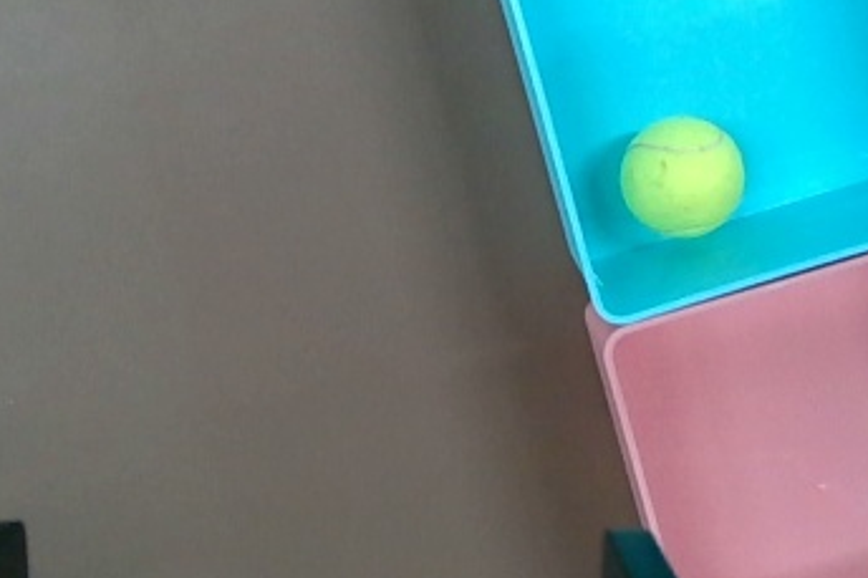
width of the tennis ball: 0.064 metres.
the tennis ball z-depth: 0.517 metres.
